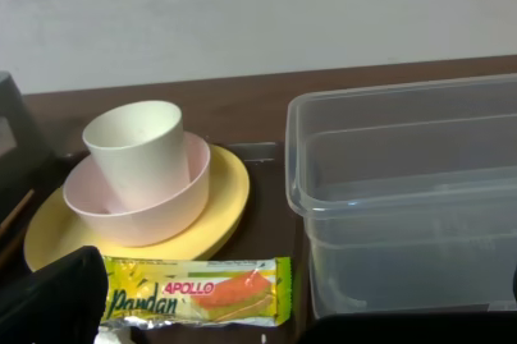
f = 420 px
Operator question: how far should I jog the arm left/right and up/down to center on the green-and-orange snack wrapper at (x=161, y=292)?
=> 0.092 meters left, then 0.137 meters down
How far ahead along the tool axis is the pink bowl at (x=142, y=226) from the TCP?
=> 0.182 meters
After going 0.09 meters forward, am I still short of the cup at (x=156, y=163)? Return a boolean.
=> true
how far is the green-and-orange snack wrapper in front of gripper along the direction its pointing
=> 0.129 meters
Would you say the cup at (x=156, y=163) is left or right of the gripper?
=> left
